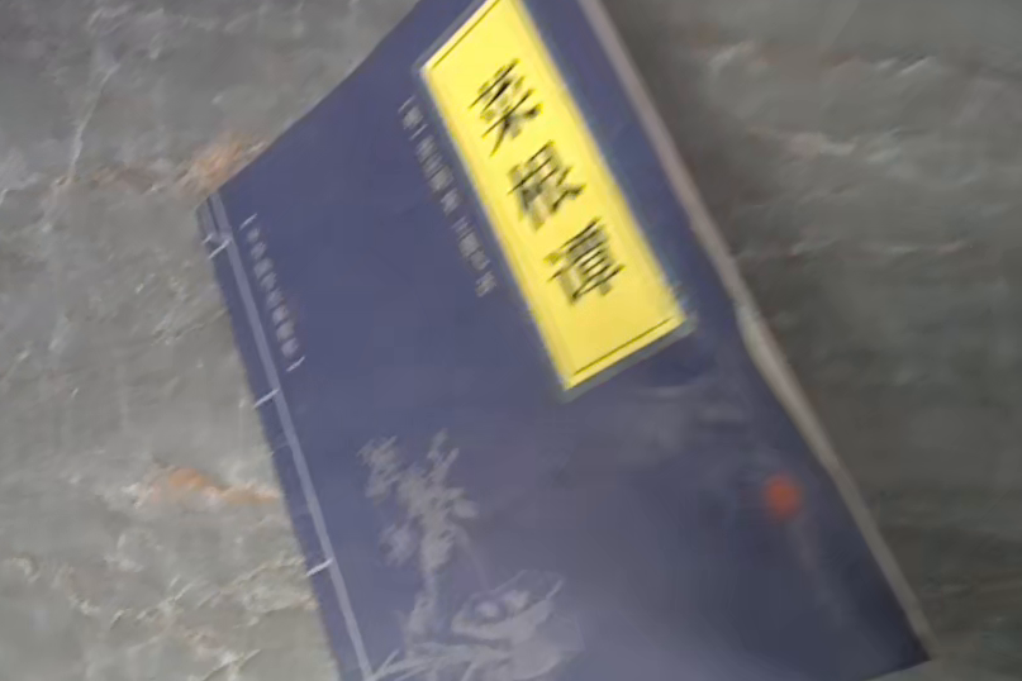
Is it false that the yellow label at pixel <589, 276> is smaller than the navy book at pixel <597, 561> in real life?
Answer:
No
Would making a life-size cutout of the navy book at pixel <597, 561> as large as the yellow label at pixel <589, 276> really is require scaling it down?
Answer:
Yes
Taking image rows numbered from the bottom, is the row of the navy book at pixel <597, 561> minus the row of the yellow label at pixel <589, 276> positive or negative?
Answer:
Negative
